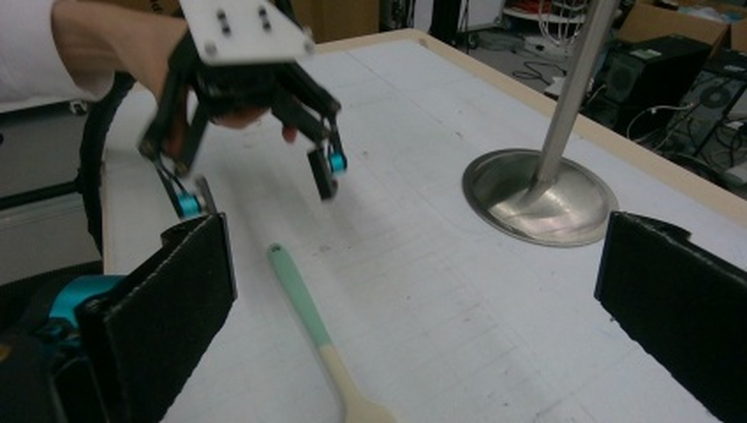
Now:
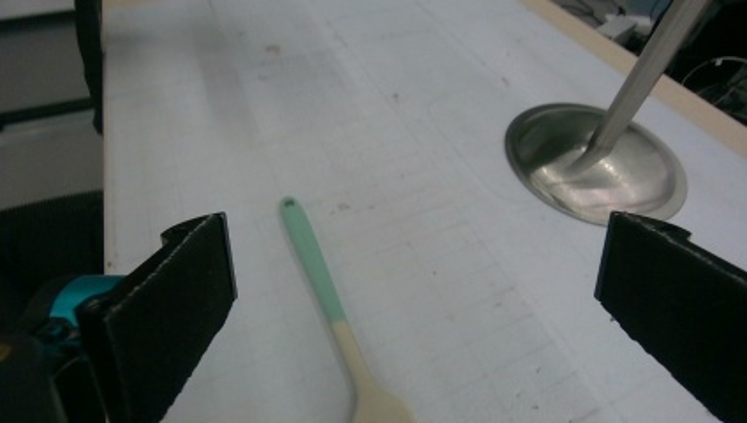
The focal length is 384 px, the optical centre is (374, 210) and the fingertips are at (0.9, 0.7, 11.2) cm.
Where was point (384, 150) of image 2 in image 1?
[358, 199]
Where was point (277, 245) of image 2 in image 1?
[266, 286]
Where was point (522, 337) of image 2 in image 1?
[489, 345]
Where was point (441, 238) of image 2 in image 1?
[412, 268]
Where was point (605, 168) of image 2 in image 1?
[551, 200]
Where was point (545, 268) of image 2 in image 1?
[505, 286]
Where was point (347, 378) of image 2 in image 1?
[336, 394]
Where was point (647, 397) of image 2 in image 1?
[601, 386]
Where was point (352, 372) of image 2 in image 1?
[340, 388]
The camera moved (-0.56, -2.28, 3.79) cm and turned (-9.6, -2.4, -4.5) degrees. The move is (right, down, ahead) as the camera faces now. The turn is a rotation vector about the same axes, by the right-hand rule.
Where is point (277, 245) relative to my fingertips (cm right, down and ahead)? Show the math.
In image 1: (266, 286)
Lens distortion: small
With the camera's turn undone = (266, 286) rotated by (9.6, 2.4, 4.5) degrees = (282, 212)
Parallax in y = 212 - 245 = -33 px
Pixels from centre = 212 - 210 = 2 px
Depth = (focal length * move down - pixels from centre * move ahead) / parallax = (384 * (-2.28) - 2 * 3.79) / (-33) = (-875.52 - 7.58) / (-33) = -883.1 / (-33) = 26.8 cm
Right of the camera = (x - centre x) * depth / focal length = (277 - 374) * 26.8 / 384 = -6.8 cm
Down from the camera = (y - centre y) * depth / focal length = (245 - 210) * 26.8 / 384 = 2.4 cm
From the fingertips = (right, down, depth) - fingertips = (-6.8, 2.4, 26.8) - (0.9, 0.7, 11.2) = (-7.7, 1.7, 15.6) cm
Between the fingers? no
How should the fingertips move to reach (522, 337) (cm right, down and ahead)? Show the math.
In image 1: (489, 345)
Lens distortion: small
With the camera's turn undone = (489, 345) rotated by (9.6, 2.4, 4.5) degrees = (493, 286)
Parallax in y = 286 - 337 = -51 px
Pixels from centre = 286 - 210 = 76 px
Depth = (focal length * move down - pixels from centre * move ahead) / parallax = (384 * (-2.28) - 76 * 3.79) / (-51) = (-875.52 - 288.04) / (-51) = -1163.56 / (-51) = 22.8 cm
Right of the camera = (x - centre x) * depth / focal length = (522 - 374) * 22.8 / 384 = 8.8 cm
Down from the camera = (y - centre y) * depth / focal length = (337 - 210) * 22.8 / 384 = 7.5 cm
From the fingertips = (right, down, depth) - fingertips = (8.8, 7.5, 22.8) - (0.9, 0.7, 11.2) = (7.9, 6.8, 11.6) cm
Between the fingers? no
